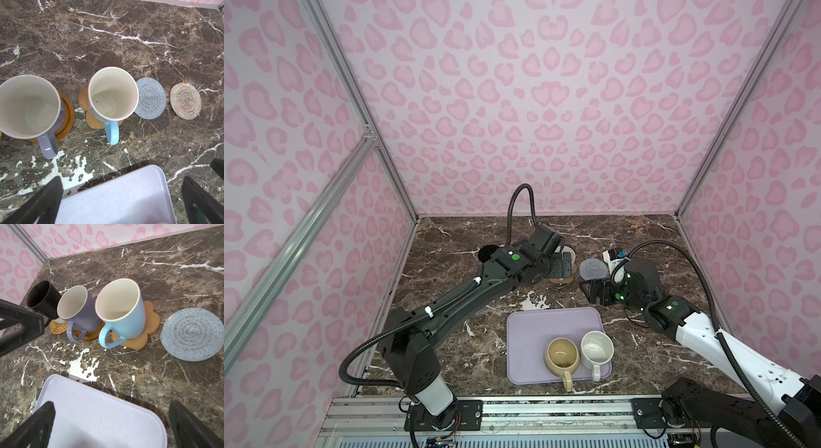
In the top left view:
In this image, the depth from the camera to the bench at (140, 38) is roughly 36.0 cm.
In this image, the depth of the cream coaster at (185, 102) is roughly 34.7 cm.
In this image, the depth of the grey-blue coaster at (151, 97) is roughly 32.8 cm.
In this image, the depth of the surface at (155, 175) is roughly 29.9 cm.
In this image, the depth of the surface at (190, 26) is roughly 41.0 cm.
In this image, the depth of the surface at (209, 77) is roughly 39.1 cm.
